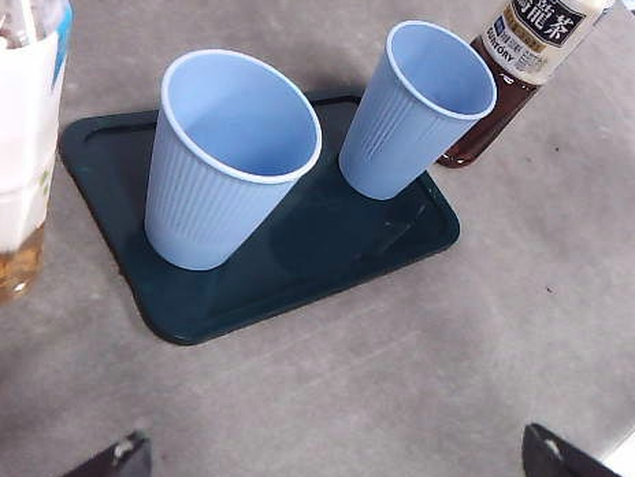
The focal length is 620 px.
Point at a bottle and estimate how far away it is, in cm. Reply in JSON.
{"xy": [561, 2], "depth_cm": 40.0}
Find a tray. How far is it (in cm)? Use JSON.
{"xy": [330, 240], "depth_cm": 44.4}
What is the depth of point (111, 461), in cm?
10.6
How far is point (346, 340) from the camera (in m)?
0.414
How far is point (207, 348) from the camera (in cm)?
36.7
